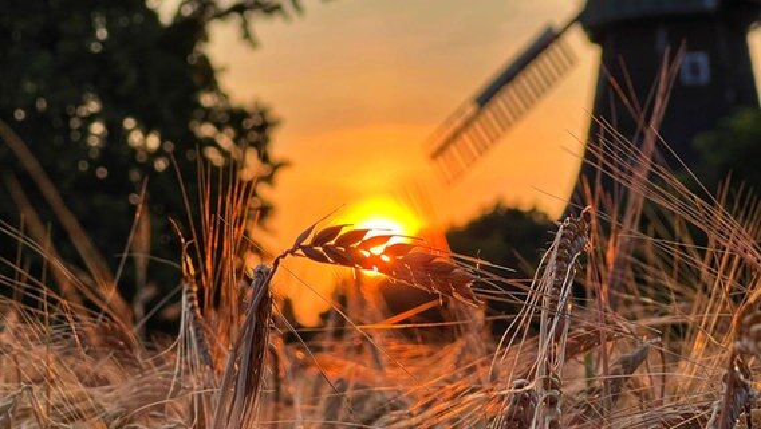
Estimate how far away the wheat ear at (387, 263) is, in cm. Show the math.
Edge pixels: (302, 233), (474, 280)
Physical size ≈ 24.9 cm
Apparent size = sqrt((474 - 302)^2 + (280 - 233)^2) = 178 px
Focal length ≈ 1480 px
Depth = focal length * physical size / apparent size = 1480 * 24.9 / 178 = 207.0 cm
